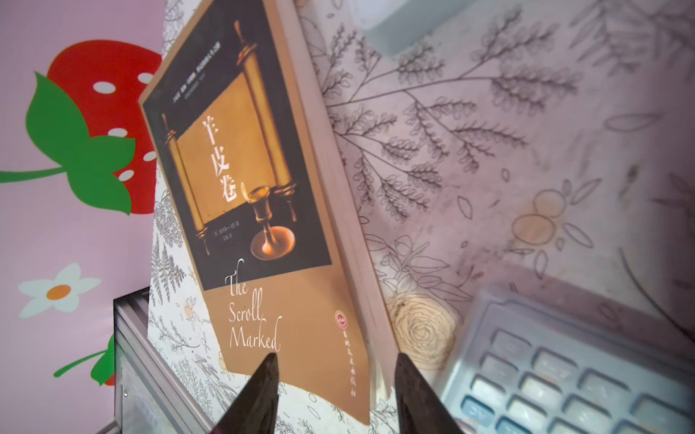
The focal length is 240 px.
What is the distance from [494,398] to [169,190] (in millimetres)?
234

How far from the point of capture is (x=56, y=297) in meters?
0.299

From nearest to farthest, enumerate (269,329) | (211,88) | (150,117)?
1. (211,88)
2. (269,329)
3. (150,117)

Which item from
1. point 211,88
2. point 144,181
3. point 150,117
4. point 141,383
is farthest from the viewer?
point 141,383

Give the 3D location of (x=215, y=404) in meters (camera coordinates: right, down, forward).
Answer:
(-0.125, 0.170, 0.248)

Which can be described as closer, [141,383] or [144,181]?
[144,181]

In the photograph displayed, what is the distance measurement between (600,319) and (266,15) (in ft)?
0.576

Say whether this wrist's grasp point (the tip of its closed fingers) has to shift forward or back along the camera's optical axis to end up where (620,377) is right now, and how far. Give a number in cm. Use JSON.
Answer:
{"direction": "back", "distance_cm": 1.8}

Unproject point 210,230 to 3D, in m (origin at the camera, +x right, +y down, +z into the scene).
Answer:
(-0.090, 0.002, 0.172)

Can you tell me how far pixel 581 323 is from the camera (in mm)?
84

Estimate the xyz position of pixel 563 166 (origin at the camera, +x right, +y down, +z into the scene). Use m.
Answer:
(0.078, -0.019, 0.083)

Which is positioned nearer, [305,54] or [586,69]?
[586,69]

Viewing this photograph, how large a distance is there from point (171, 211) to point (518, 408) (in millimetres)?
266

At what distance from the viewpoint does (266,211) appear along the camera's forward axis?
0.137 metres

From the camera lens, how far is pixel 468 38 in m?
0.090

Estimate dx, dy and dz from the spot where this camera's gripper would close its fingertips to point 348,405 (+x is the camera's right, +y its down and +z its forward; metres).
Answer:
(0.006, 0.036, 0.032)

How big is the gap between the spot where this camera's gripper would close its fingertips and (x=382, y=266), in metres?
0.050

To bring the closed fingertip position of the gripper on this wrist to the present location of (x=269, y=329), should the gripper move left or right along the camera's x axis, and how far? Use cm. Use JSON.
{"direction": "left", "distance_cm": 4.4}

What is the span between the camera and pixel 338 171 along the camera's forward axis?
0.398ft

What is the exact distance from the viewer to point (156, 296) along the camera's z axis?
272mm

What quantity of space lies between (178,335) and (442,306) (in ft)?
0.901

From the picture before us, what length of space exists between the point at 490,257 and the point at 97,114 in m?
0.360

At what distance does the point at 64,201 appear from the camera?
0.261 meters

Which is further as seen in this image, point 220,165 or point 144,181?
point 144,181

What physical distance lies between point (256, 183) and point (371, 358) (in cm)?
10.4

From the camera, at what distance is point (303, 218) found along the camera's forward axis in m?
0.124

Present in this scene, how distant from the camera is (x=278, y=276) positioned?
0.144 metres
